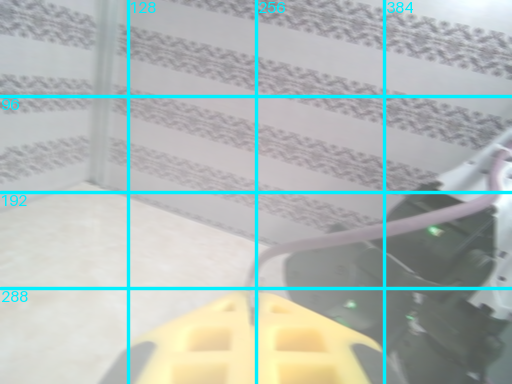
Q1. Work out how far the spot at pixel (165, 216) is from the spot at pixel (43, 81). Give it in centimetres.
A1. 36.4

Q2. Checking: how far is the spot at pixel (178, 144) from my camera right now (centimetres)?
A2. 77.1

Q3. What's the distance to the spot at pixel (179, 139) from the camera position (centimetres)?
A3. 76.6

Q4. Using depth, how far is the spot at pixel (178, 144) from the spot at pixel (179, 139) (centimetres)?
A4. 1.4

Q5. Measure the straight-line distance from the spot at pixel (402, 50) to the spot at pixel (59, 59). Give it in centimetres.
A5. 68.6

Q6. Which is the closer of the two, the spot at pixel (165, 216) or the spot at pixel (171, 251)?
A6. spot at pixel (171, 251)

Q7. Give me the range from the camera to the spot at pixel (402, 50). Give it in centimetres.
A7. 59.9

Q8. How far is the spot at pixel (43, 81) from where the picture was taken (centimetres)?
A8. 62.0

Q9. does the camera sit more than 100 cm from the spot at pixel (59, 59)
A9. No

